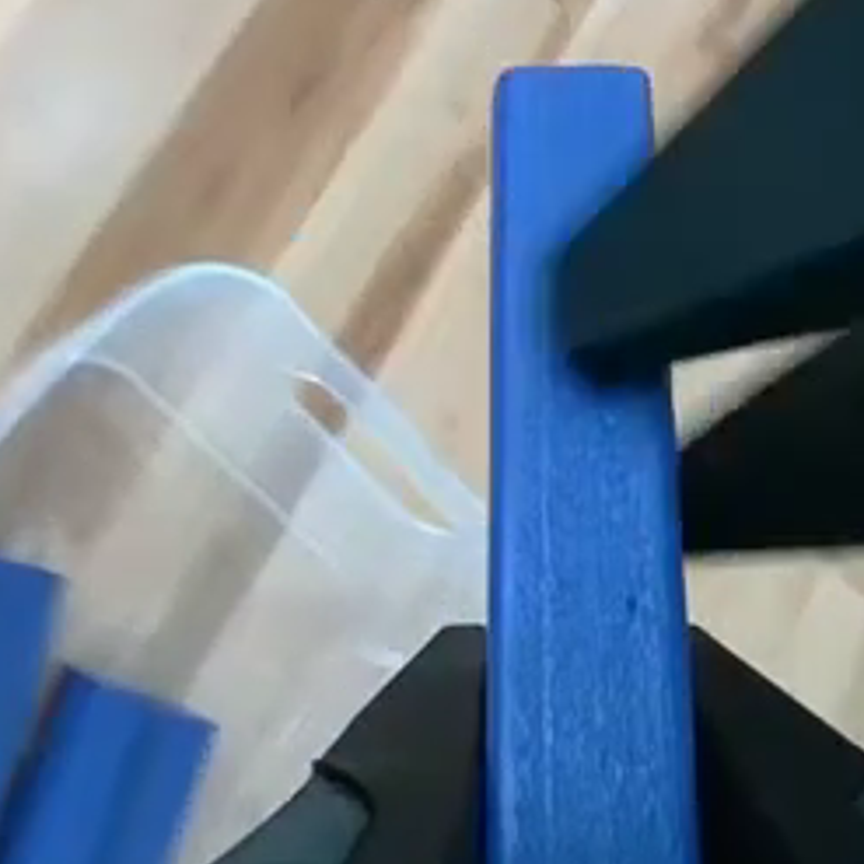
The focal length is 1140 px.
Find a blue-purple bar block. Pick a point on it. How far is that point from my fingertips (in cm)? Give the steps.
Where the fingertips would meet: at (571, 689), depth ≈ 11.0 cm
Blue-purple bar block: at (589, 515), depth ≈ 8.5 cm
Forward = object depth − fingertip depth = 8.5 − 11.0 = -2.5 cm
Right of the fingertips ≈ -0.1 cm
Down from the fingertips ≈ -1.7 cm
Distance = √(forward² + right² + down²) = √((-2.5)² + (-0.1)² + (-1.7)²) = 3.0 cm
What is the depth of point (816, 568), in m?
0.475
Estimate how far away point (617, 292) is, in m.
0.086
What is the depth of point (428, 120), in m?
0.349
